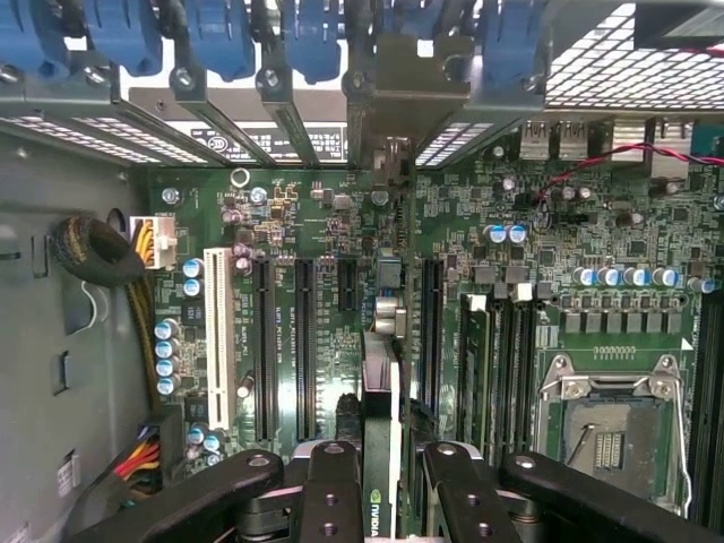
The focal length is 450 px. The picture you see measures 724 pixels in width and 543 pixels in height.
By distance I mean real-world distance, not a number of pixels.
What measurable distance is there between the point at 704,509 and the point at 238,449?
0.808 feet

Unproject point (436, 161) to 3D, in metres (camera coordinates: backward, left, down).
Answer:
(-0.187, -0.031, -0.049)

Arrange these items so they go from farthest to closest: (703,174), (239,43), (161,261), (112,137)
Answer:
1. (703,174)
2. (161,261)
3. (112,137)
4. (239,43)

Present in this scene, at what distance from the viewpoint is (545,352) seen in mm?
225

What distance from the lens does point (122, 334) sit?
202mm

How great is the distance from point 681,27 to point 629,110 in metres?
0.112

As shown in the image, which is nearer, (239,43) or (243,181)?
(239,43)

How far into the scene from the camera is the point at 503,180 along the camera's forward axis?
0.204 m

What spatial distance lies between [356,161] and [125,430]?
16.1 centimetres

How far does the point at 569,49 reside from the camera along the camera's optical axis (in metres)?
0.119

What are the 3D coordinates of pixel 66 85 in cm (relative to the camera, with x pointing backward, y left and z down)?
(-10.2, 6.9, -4.5)

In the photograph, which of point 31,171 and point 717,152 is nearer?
point 31,171

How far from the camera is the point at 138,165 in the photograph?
20.1cm

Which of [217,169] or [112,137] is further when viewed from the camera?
[217,169]

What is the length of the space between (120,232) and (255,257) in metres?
0.062

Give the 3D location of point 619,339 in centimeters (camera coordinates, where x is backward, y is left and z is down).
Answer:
(-22.5, -13.2, 3.2)

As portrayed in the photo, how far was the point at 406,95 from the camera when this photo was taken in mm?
106

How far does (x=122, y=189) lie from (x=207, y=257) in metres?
0.049

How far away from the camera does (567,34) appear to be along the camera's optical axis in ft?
0.356

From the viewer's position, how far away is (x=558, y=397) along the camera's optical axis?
0.226m

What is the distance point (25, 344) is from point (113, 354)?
53 millimetres

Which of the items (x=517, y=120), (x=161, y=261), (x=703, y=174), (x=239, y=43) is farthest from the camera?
(x=703, y=174)

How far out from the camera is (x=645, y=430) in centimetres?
22.8
